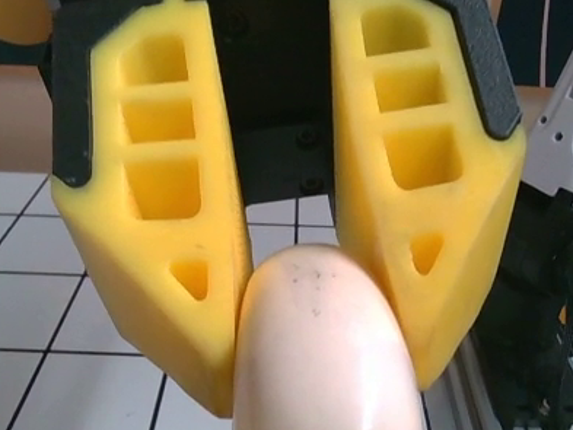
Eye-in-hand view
Please report the distance between the lens and point 182,108. Tell me briefly.
Depth: 9.2 cm.
Which one's nearer, point 232,289 or point 47,134? Tell me briefly.
Point 232,289 is closer.
Measure point 232,289 to point 47,134, straight line. Tell me briefly.
Roughly 74.9 cm.
In three-dimensional space, how far apart are point 182,108 and point 406,398? Tell me briefly.
About 5.5 cm, straight-line.
